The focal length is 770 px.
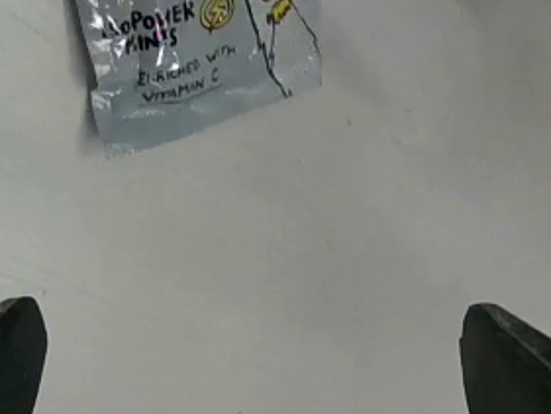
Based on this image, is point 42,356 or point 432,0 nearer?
point 42,356

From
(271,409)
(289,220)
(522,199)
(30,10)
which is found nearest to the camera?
(30,10)

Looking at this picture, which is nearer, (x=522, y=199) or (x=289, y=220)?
(x=289, y=220)

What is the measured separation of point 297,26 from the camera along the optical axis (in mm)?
268

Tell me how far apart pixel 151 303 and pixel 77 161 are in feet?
0.223

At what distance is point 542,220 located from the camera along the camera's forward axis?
479 millimetres

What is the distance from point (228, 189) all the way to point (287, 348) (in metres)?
0.100

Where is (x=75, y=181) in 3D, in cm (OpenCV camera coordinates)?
(-6.1, -0.8, 23.6)

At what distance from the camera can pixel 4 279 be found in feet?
0.764

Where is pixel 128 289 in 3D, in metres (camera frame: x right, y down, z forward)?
(-0.051, 0.029, 0.268)

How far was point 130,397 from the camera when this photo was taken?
291mm

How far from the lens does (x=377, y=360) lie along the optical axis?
16.12 inches

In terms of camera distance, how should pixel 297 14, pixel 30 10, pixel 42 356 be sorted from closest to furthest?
pixel 42 356
pixel 30 10
pixel 297 14

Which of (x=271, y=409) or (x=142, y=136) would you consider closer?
(x=142, y=136)

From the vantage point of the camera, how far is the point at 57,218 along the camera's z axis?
23.7 centimetres

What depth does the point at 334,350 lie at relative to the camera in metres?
0.375

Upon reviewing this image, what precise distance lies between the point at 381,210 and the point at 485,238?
108mm

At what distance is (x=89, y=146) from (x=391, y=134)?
14.8 cm

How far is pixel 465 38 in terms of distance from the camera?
34.5 centimetres

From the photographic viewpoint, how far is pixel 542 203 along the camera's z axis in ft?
1.537

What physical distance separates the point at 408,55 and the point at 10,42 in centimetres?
17.3

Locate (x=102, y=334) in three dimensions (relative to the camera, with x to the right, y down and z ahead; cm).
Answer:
(-6.0, 4.5, 26.9)

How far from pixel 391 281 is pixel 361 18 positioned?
14.4cm
